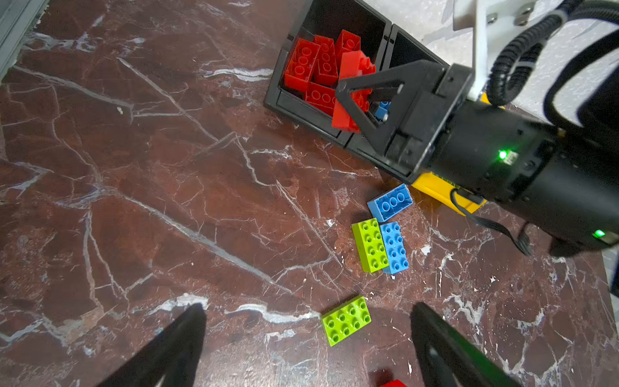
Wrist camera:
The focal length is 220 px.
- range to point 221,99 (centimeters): 29
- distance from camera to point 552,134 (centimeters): 13
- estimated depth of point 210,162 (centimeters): 27
